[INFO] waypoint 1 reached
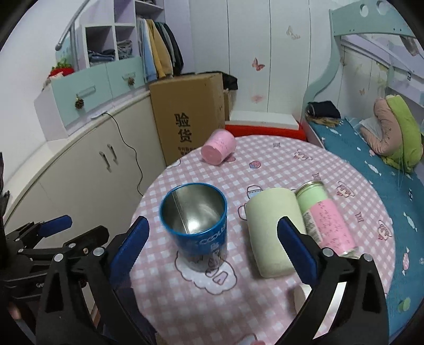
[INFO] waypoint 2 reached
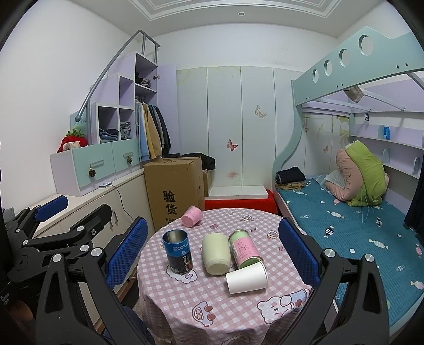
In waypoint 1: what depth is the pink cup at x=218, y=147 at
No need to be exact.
36 cm
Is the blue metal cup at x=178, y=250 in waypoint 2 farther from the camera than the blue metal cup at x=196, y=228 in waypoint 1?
Yes
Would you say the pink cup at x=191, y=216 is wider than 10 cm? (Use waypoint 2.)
No
